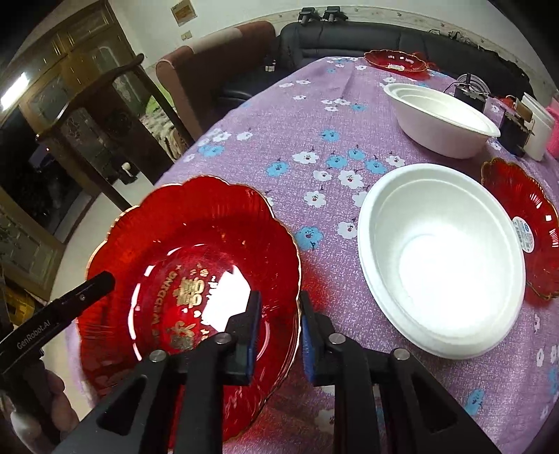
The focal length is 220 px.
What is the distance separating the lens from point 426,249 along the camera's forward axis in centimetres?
13.1

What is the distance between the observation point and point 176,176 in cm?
24.3

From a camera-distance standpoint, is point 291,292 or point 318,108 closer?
point 291,292

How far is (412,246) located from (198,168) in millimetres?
239

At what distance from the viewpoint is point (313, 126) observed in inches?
9.44

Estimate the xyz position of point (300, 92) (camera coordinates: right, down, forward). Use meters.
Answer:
(0.042, -0.254, 0.302)

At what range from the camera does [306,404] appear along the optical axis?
0.348ft

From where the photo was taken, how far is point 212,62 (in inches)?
34.62

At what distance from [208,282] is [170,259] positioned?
0.052 m

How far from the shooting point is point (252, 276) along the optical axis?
15.7cm

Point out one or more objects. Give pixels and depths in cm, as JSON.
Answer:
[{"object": "large red scalloped plate", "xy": [196, 251], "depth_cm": 18.3}, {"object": "purple flowered cloth", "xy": [314, 140], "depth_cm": 22.8}, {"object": "white bowl", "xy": [440, 255], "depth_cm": 12.5}]

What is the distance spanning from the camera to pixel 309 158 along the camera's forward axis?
0.701ft

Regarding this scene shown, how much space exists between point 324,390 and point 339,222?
0.409 ft

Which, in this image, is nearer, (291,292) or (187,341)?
(291,292)

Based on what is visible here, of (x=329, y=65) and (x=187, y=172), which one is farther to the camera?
(x=329, y=65)

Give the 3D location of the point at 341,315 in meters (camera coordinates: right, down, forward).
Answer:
(0.043, 0.049, 0.132)

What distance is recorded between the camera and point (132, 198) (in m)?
1.701

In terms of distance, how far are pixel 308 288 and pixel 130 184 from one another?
94.29 inches
